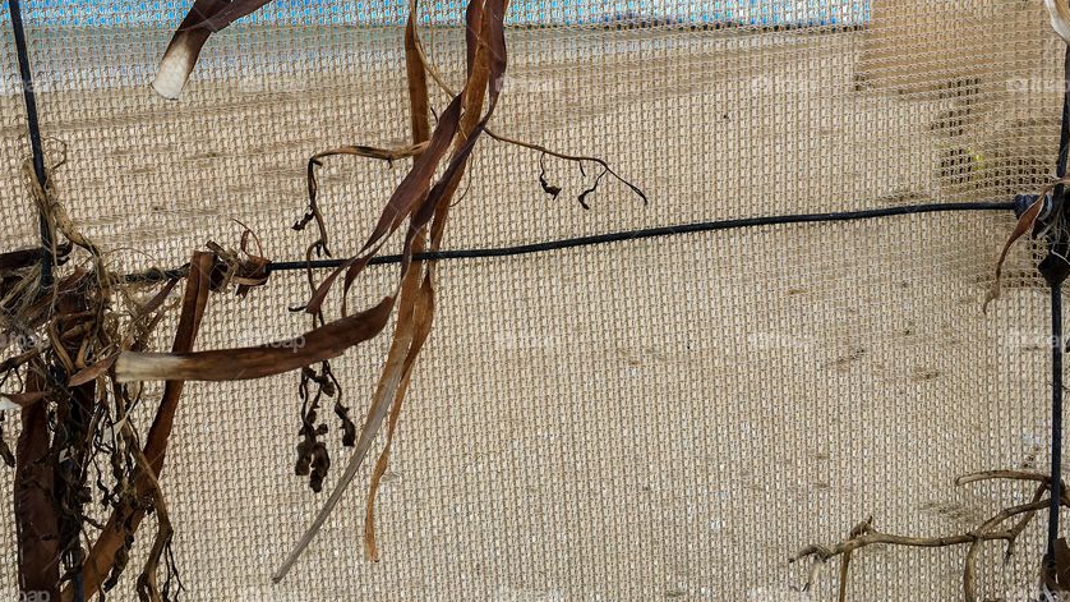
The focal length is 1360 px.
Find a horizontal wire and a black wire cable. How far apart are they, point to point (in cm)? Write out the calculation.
Horizontal wire: at (648, 231), depth ≈ 43.4 cm
Black wire cable: at (1064, 164), depth ≈ 42.7 cm
Offset in the image plane ≈ 13.2 cm
Depth offset = 43.4 − 42.7 = 0.7 cm
Distance = √(offset in the image plane² + depth offset²) = √(13.2² + 0.7²) = 13.2 cm
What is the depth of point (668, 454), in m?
0.446
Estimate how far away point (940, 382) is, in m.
0.447
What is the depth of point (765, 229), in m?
0.439
